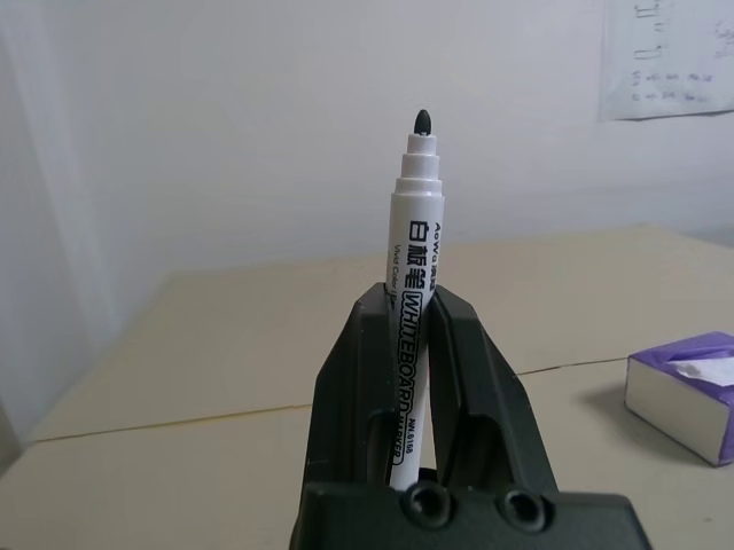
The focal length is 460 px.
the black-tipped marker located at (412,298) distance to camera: 12.4 centimeters
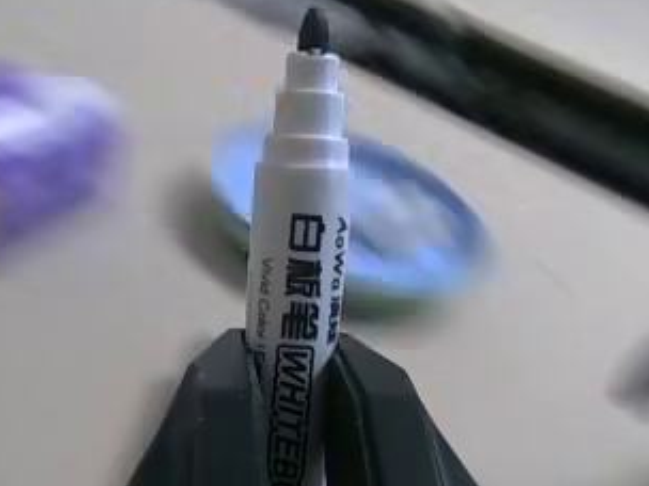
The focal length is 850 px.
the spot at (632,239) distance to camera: 74.2 centimeters
